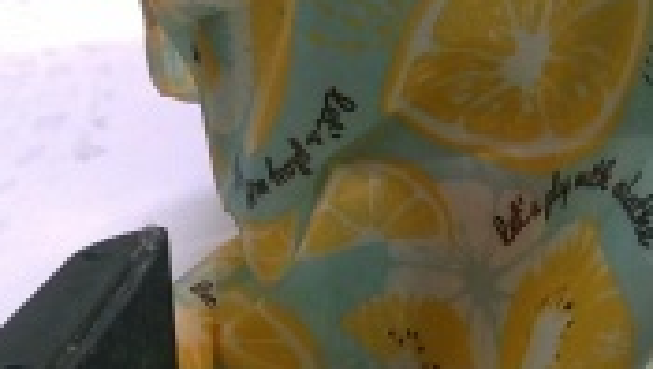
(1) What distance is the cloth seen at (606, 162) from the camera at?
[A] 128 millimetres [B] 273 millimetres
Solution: [A]
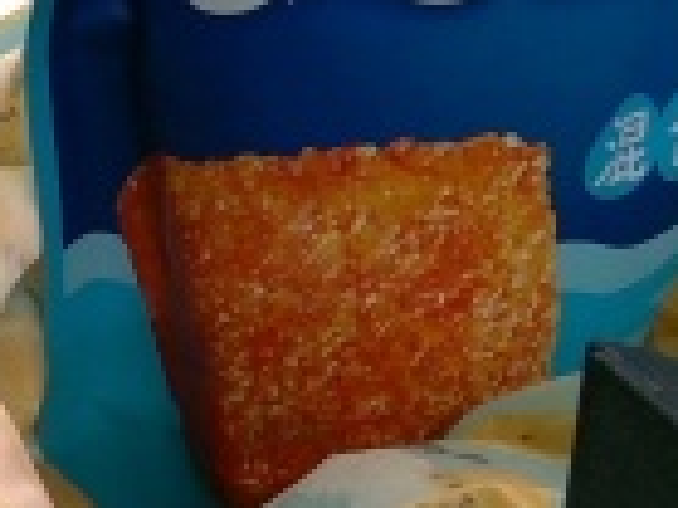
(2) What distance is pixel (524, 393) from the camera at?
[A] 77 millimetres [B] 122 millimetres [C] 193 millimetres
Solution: [C]
